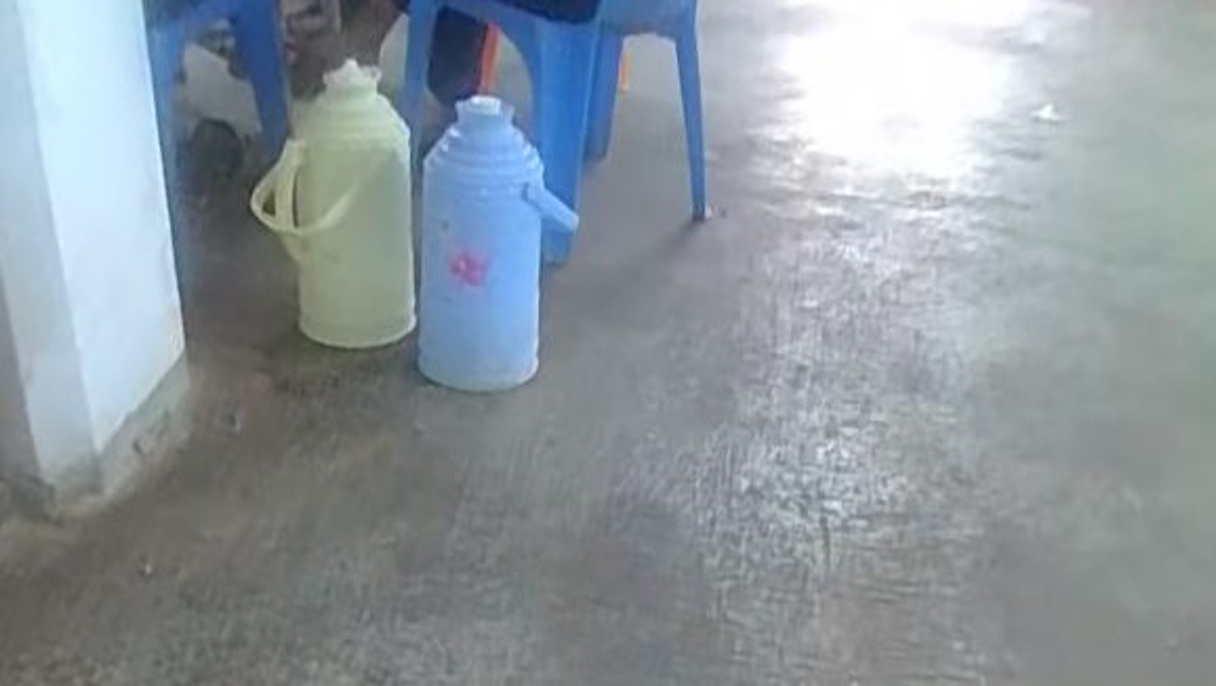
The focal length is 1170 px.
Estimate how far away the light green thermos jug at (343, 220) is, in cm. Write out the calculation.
Edges: (348, 58), (359, 348)
True size ≈ 40.1 cm
Size in the image = √((359 − 348)² + (348 − 58)²) = 290 px
Distance = focal length × true size / size in the image = 1170 × 40.1 / 290 = 161.8 cm
